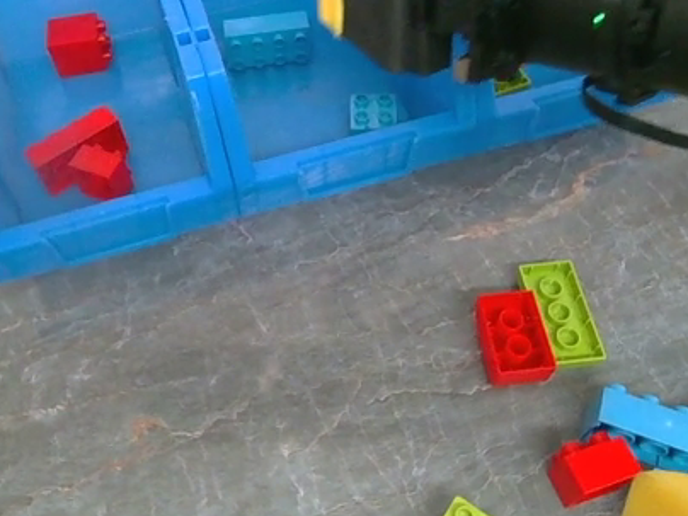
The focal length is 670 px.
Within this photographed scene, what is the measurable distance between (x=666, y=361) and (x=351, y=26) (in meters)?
0.257

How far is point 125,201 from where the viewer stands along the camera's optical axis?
37.5 centimetres

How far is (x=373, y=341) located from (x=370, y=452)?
6.5cm

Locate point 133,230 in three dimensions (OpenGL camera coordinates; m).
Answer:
(-0.124, 0.016, -0.385)

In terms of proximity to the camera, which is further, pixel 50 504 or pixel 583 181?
pixel 583 181

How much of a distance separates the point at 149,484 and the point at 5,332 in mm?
135

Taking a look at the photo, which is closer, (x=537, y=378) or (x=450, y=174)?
(x=537, y=378)

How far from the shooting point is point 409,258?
0.426 m

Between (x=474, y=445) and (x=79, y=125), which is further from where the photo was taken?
(x=79, y=125)

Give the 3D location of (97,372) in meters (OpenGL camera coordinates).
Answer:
(-0.144, -0.067, -0.381)

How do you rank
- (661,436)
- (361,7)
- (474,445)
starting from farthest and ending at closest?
(474,445)
(661,436)
(361,7)

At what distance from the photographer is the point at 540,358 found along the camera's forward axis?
0.377 meters

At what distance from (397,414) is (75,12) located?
0.383 metres

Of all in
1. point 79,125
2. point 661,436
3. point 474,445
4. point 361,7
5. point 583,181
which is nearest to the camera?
point 361,7

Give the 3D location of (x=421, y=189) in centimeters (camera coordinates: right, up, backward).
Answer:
(5.1, 4.6, -45.5)

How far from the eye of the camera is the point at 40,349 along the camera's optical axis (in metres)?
0.387

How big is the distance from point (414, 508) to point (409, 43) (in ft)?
0.745

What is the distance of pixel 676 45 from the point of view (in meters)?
0.234

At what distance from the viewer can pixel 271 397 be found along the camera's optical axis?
1.232 feet

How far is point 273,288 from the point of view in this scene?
0.413 m

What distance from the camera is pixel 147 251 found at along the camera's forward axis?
0.425 metres

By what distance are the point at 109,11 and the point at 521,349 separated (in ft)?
1.288

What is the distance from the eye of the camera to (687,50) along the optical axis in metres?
0.233
